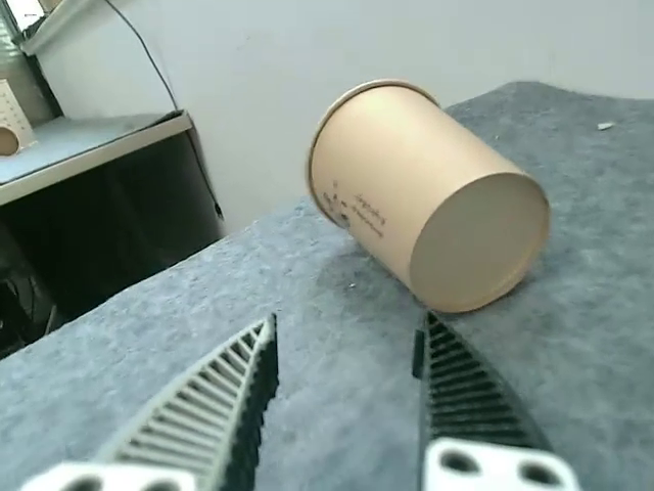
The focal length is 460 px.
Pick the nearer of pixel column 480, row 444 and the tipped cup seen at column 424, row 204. pixel column 480, row 444
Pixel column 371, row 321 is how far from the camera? 17.1 centimetres
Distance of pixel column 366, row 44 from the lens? 40.8 centimetres
